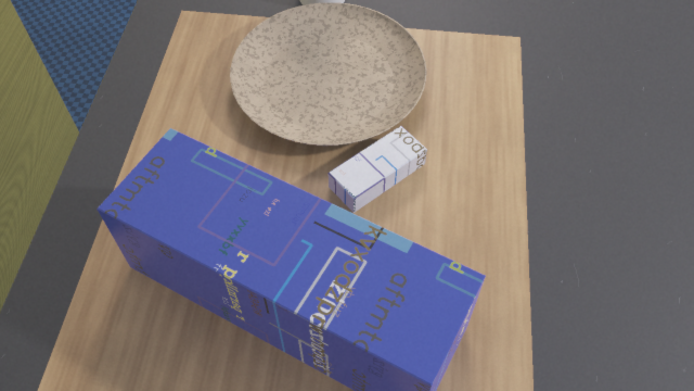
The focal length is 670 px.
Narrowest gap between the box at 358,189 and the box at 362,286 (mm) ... 42
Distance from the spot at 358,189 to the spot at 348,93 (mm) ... 109
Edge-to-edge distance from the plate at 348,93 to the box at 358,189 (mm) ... 4
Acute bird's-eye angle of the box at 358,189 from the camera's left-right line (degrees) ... 39
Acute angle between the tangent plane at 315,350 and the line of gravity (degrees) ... 0
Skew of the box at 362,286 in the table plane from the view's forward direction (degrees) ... 61
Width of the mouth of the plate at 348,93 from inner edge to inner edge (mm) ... 158
